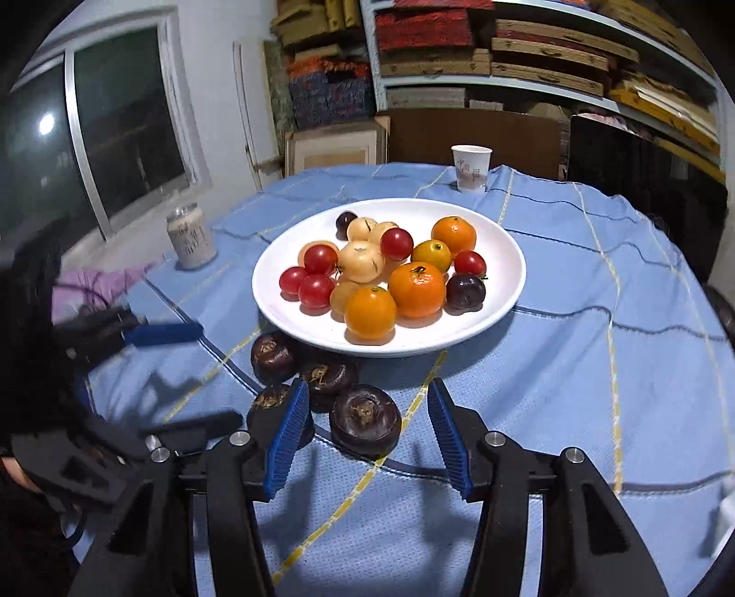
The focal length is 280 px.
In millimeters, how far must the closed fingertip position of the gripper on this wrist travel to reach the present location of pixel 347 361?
57

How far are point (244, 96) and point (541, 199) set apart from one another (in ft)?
5.15

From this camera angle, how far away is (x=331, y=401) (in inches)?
6.70

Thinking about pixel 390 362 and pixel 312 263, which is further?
pixel 312 263

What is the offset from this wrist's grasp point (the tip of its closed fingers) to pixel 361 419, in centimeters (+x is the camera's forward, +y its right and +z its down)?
(2.2, -0.6, 2.3)

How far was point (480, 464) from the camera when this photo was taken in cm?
6.9

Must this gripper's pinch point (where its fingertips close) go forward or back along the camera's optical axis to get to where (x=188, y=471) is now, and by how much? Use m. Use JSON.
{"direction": "back", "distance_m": 0.067}

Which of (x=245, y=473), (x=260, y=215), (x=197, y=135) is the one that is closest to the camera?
(x=245, y=473)

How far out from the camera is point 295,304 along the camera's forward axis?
0.25 metres

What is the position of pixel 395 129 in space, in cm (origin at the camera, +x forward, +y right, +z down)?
(118.2, 13.1, -90.6)

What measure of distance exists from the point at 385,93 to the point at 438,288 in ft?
4.69

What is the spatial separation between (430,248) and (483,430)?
0.18 m

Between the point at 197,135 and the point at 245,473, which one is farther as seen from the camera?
the point at 197,135

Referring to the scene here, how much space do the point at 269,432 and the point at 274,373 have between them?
119mm

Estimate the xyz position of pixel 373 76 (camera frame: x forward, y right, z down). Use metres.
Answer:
(1.062, 0.020, -1.197)

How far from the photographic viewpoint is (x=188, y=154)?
1065 mm

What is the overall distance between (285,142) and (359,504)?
70.58 inches

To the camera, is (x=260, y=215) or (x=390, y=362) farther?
(x=260, y=215)

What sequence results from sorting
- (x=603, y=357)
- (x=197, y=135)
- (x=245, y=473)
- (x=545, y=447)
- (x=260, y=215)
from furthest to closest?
(x=197, y=135) → (x=260, y=215) → (x=603, y=357) → (x=545, y=447) → (x=245, y=473)

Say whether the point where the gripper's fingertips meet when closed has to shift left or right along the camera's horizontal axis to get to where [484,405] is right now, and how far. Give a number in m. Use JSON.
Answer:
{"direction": "right", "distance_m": 0.074}

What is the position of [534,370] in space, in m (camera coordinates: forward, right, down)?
(0.175, 0.119, 0.041)

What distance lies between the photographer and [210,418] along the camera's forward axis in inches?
4.40

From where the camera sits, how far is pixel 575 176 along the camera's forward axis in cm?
86.3

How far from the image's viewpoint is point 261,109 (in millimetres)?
1233

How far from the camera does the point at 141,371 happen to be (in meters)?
0.22

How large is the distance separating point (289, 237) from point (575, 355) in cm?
31.1

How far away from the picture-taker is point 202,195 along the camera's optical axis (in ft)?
3.88
